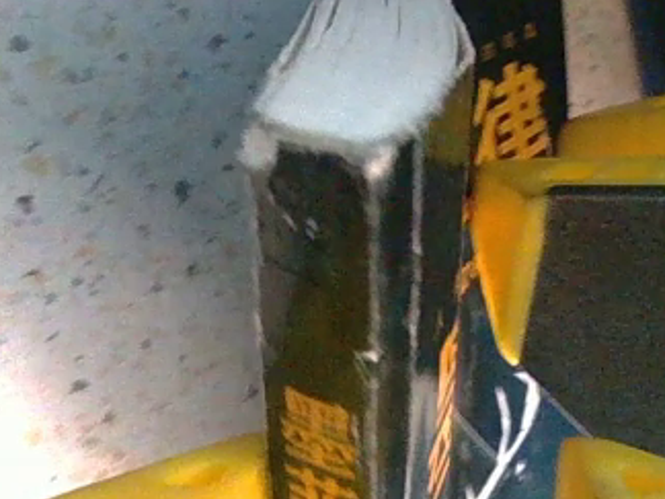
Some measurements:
From the camera's viewpoint, the closer of point (x=559, y=321) and point (x=614, y=446) is point (x=614, y=446).
The real-world distance between point (x=608, y=331) and point (x=559, y=321) is approximately one centimetre.
Point (x=282, y=173) has a depth from the camera of six centimetres.
Point (x=651, y=124) is more remote from the camera than point (x=608, y=331) by five centimetres.
Between point (x=382, y=99) and point (x=206, y=358), the more distant from the lens is point (x=206, y=358).
Point (x=651, y=124) and point (x=206, y=358) are eleven centimetres apart.
